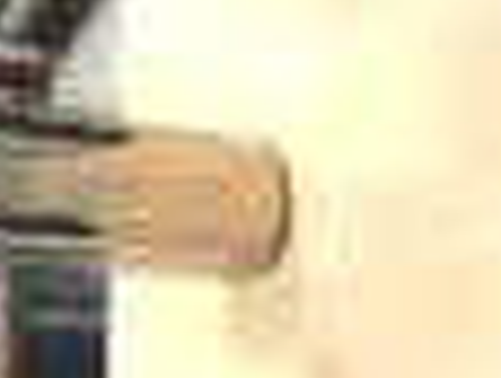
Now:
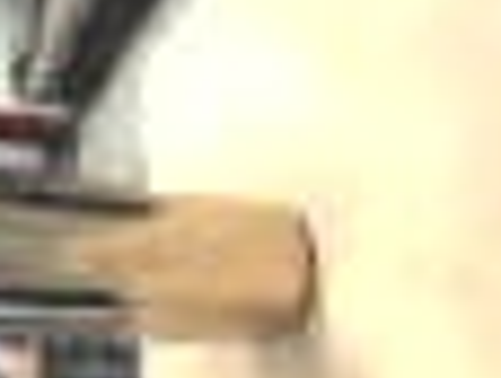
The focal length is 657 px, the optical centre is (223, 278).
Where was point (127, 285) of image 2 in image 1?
[100, 213]
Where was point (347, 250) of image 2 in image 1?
[323, 187]
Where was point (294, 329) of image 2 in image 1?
[268, 266]
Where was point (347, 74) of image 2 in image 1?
[332, 17]
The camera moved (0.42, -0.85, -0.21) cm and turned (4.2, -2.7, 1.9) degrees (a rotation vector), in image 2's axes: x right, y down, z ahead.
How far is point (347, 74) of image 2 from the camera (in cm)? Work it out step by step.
Same point in image 1: (332, 17)
Lens distortion: too large to triangulate
Estimated depth ≈ 42.5 cm
